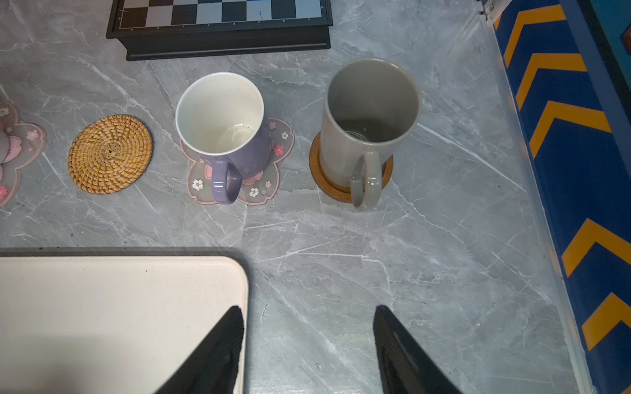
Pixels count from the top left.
the grey cup seen at column 371, row 93 vertical misalignment, end effector frame = up by 2.7 in
the wooden coaster seen at column 334, row 190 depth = 11.1 in
lateral and vertical fingertip move to the straw coaster seen at column 112, row 146 = left by 10.2 in, then up by 0.1 in
gripper-frame in-plane gripper move to the lavender cup seen at column 220, row 112 = left by 4.0 in, then up by 1.8 in
forward reach from fingertips to the pink flower coaster seen at column 259, row 187 = 7.8 in
sideways move to the grey cup seen at column 371, row 93 = right by 2.7 in
forward distance from the gripper tips along the gripper's pointing direction to the lavender cup seen at column 220, row 112 = 8.5 in
the grey cup seen at column 371, row 93 approach depth from fingertips = 7.1 in
